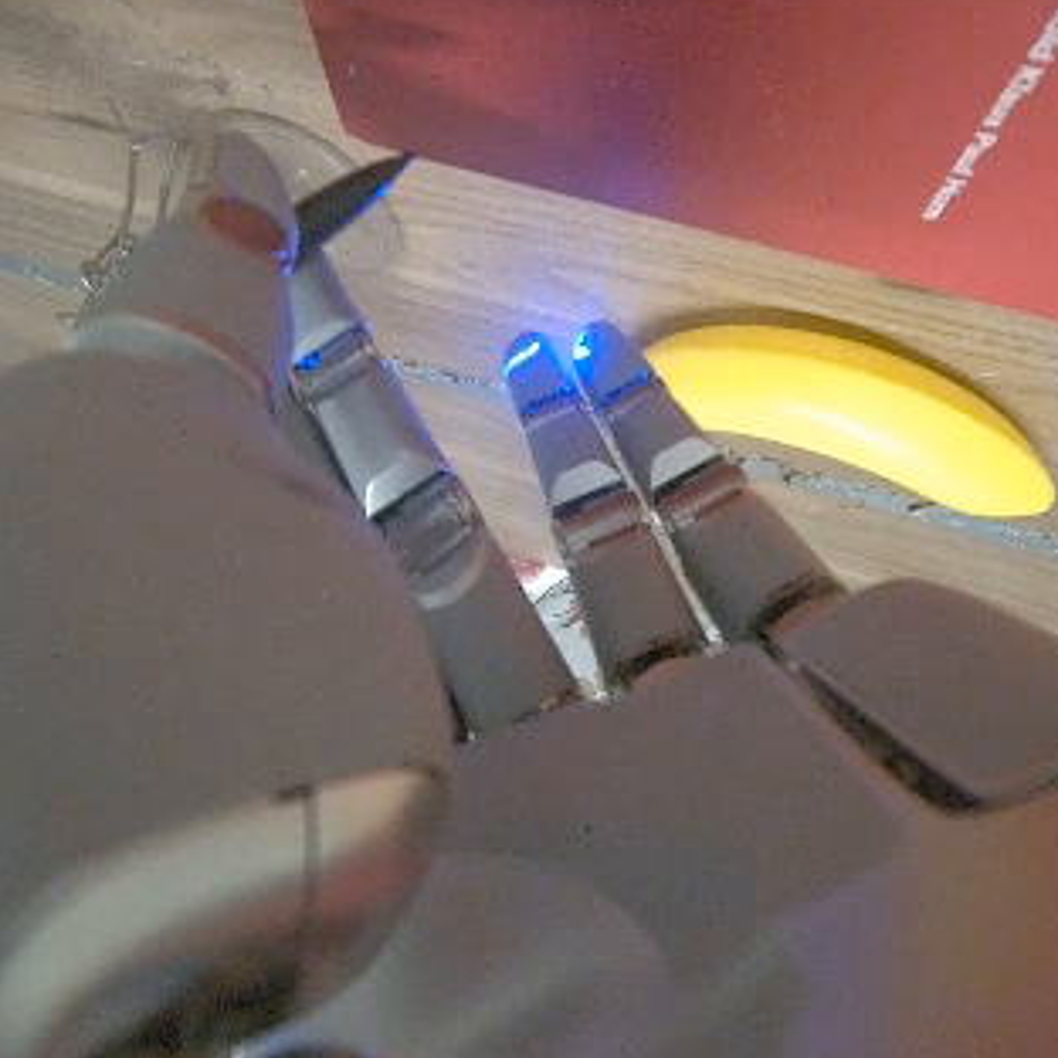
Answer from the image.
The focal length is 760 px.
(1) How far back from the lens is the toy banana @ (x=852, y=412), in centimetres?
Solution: 24.8 centimetres
